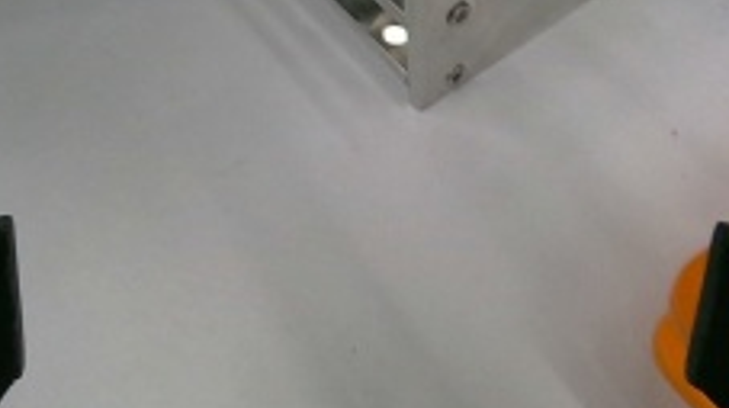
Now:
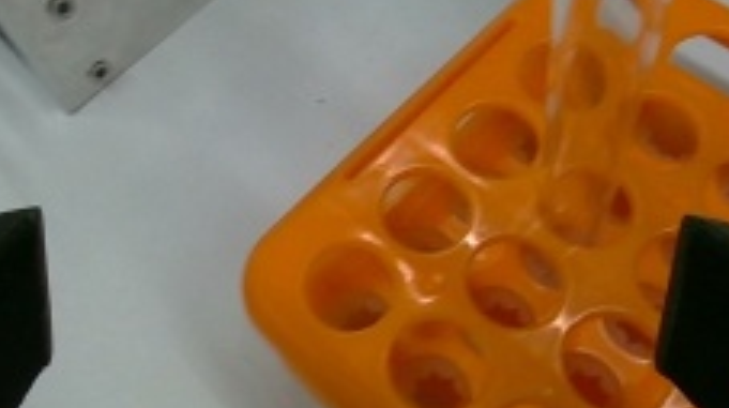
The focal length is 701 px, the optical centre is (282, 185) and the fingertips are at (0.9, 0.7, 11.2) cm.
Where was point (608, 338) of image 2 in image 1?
out of view
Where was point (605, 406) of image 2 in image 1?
out of view
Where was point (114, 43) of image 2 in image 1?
[476, 51]
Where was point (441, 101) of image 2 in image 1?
out of view
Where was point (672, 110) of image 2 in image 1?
out of view
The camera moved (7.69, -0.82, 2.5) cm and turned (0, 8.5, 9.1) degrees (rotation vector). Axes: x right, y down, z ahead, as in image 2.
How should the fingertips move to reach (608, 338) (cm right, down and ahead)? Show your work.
In image 1: out of view, so can't triangulate
Estimated depth ≈ 12.8 cm
Right of the camera = (x − centre x) × depth / focal length = (608 − 282) × 12.8 / 701 = 6.0 cm
Down from the camera = (y − centre y) × depth / focal length = (338 − 185) × 12.8 / 701 = 2.8 cm
From the fingertips = (right, down, depth) − fingertips = (6.0, 2.8, 12.8) − (0.9, 0.7, 11.2) = (5.1, 2.1, 1.6) cm
Between the fingers? no
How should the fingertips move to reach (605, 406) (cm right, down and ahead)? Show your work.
In image 1: out of view, so can't triangulate
Estimated depth ≈ 12.4 cm
Right of the camera = (x − centre x) × depth / focal length = (605 − 282) × 12.4 / 701 = 5.7 cm
Down from the camera = (y − centre y) × depth / focal length = (406 − 185) × 12.4 / 701 = 3.9 cm
From the fingertips = (right, down, depth) − fingertips = (5.7, 3.9, 12.4) − (0.9, 0.7, 11.2) = (4.8, 3.2, 1.2) cm
Between the fingers? no
